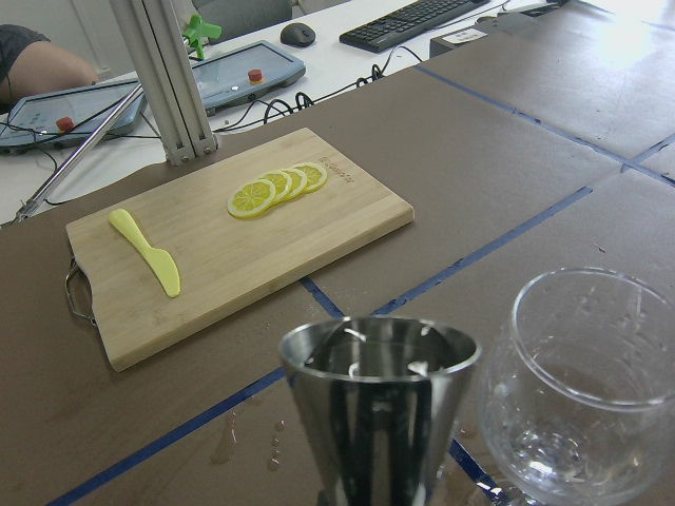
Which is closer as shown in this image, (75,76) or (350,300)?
(350,300)

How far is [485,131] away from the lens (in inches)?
25.84

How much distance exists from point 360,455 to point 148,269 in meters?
0.392

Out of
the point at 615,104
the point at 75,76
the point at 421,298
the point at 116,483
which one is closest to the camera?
the point at 116,483

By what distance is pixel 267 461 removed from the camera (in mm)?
358

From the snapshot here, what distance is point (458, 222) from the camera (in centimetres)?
52.6

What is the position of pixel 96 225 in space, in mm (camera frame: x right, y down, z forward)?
(-278, -35, 565)

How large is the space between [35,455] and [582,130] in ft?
2.248

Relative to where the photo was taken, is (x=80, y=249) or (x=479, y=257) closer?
(x=479, y=257)

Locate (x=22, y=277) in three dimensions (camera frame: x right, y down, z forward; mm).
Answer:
(-345, 24, 536)

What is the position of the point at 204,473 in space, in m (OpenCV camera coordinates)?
(-0.097, 0.158, 0.356)

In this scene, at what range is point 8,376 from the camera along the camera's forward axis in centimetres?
43.9

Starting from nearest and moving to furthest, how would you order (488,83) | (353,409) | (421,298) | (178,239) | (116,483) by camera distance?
(353,409)
(116,483)
(421,298)
(178,239)
(488,83)

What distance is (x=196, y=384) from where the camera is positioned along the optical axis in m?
0.412

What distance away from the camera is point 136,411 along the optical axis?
399mm

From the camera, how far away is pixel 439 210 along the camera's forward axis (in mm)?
545

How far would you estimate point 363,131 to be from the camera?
0.691m

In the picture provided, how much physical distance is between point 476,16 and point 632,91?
69.0 cm

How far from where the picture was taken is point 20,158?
3.142 ft

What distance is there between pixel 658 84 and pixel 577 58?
136 mm

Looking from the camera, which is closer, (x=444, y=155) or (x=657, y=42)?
(x=444, y=155)

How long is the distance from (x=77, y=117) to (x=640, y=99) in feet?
3.272

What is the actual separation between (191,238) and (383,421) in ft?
1.357
